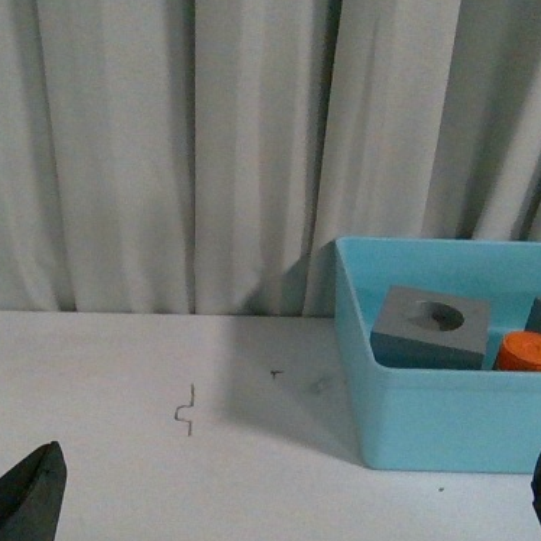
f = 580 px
The range from the camera to the blue box seen at (424, 420) is 42.1 cm.
